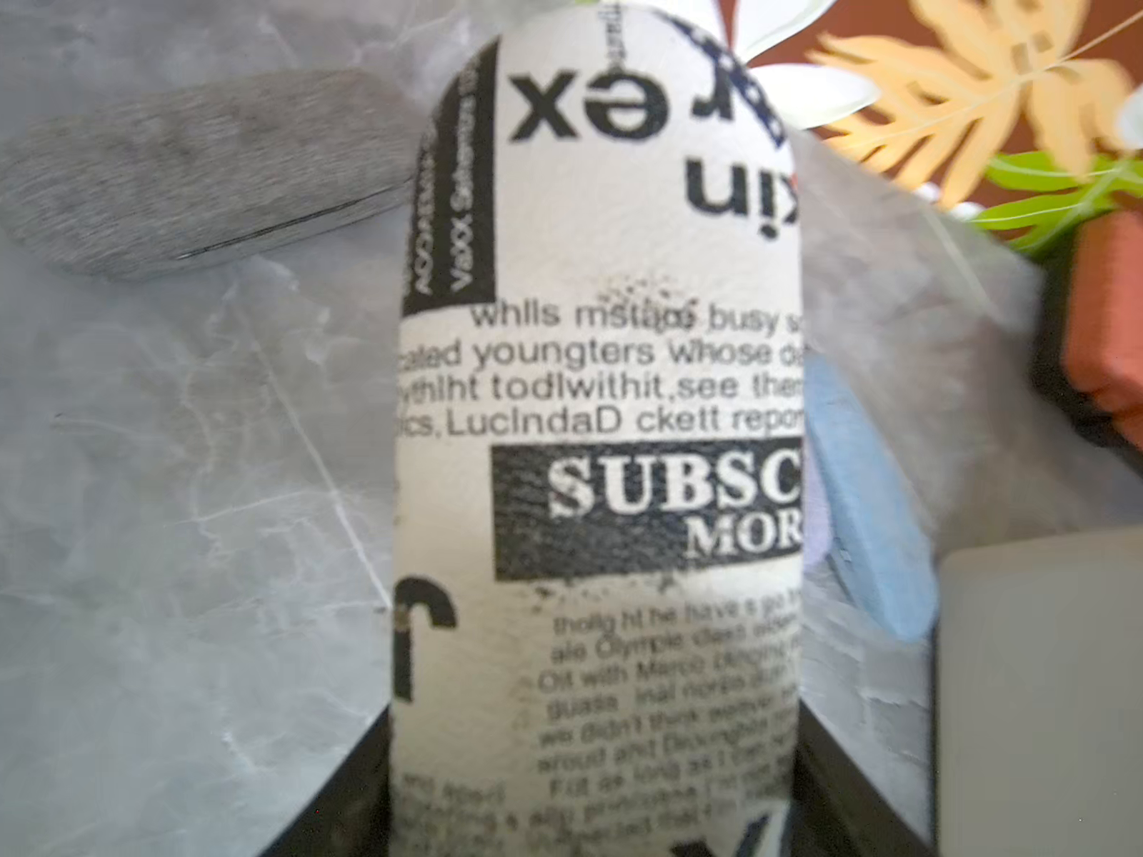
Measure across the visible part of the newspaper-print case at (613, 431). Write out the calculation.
Actual size ≈ 5.5 cm
Endpoints: (398, 429), (803, 434)
Size in the image = √((803 - 398)² + (434 - 429)²) = 405 px
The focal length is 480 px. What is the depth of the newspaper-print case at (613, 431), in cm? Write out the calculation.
Distance from the camera = focal length × actual size / size in the image = 480 × 5.5 / 405 = 6.5 cm
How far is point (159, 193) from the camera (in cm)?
18.8
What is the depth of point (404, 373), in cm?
6.5
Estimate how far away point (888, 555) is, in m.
0.262
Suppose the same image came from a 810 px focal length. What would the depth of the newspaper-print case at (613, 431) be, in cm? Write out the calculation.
Distance from the camera = focal length × actual size / size in the image = 810 × 5.5 / 405 = 11.0 cm
